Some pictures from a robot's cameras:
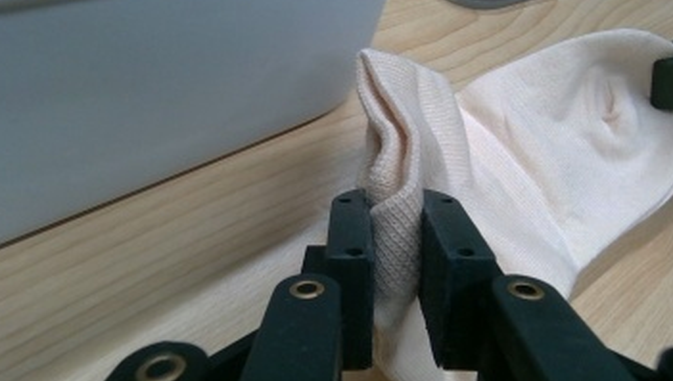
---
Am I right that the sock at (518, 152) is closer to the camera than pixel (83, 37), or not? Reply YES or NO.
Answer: NO
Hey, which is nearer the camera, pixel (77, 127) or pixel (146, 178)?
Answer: pixel (77, 127)
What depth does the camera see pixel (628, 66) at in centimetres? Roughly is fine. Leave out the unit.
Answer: 17
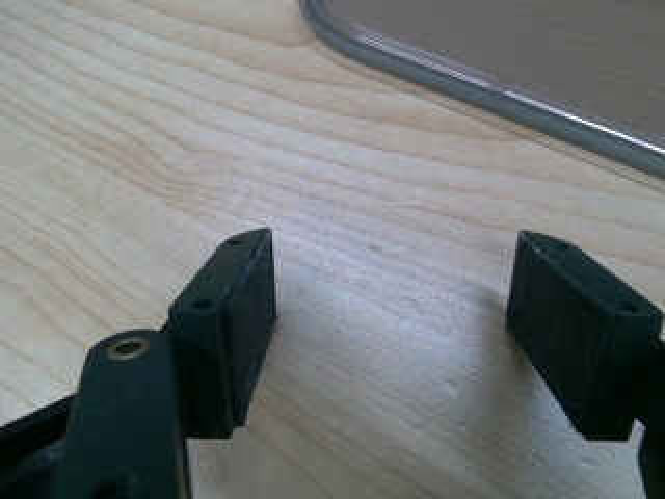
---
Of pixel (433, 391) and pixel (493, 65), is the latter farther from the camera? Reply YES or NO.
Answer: YES
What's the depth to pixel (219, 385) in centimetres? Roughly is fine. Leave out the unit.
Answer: 7
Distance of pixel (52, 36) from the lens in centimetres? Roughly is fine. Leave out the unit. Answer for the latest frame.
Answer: 16
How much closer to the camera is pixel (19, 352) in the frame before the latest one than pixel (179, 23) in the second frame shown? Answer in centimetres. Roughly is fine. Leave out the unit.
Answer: 5
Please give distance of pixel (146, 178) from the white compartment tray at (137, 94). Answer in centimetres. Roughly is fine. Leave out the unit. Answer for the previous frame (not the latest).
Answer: 4
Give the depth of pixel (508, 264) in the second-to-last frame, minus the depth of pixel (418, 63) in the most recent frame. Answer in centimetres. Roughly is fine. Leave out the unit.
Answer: -3
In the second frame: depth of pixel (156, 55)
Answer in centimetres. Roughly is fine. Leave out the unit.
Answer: 16
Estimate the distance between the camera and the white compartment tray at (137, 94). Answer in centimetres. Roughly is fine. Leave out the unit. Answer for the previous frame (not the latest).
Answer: 11
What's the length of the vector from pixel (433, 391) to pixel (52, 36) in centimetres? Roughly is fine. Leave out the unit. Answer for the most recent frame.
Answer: 17
